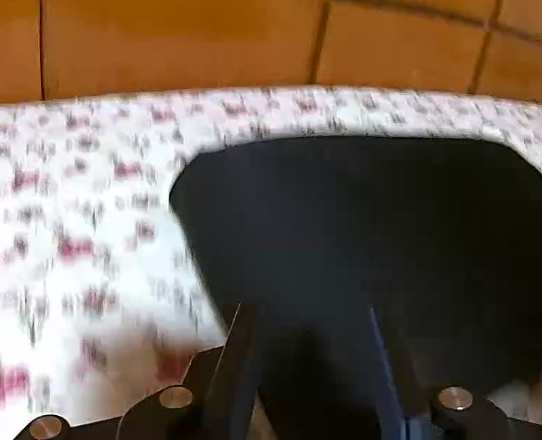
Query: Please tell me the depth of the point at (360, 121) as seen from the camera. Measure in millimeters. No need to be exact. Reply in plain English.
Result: Close to 497mm.
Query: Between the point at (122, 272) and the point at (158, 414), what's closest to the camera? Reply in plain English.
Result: the point at (158, 414)
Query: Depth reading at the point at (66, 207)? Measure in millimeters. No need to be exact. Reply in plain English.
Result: I'd say 318mm.
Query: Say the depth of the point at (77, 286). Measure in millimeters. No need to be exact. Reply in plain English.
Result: Roughly 261mm.
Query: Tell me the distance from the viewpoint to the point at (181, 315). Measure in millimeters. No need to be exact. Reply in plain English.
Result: The point at (181, 315) sits about 257mm away.
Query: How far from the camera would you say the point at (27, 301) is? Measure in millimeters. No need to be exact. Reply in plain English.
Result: 241mm, roughly.
